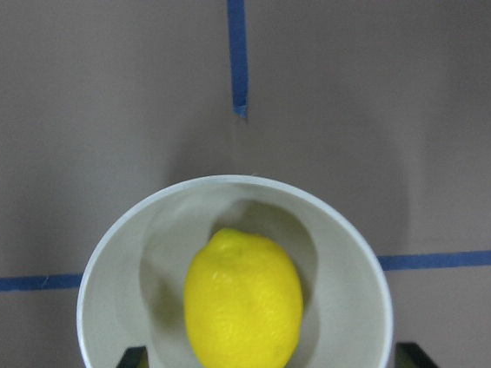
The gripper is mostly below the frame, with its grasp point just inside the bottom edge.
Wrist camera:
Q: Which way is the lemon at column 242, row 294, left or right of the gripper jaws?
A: Relative to the end effector, the lemon at column 242, row 294 falls on the left.
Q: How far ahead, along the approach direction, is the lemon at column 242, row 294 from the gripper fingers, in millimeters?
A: In the pointing direction, the distance still to close between the jaws and the lemon at column 242, row 294 is 48 mm.
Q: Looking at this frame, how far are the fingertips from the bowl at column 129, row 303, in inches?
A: The distance from the fingertips to the bowl at column 129, row 303 is 4.1 in.
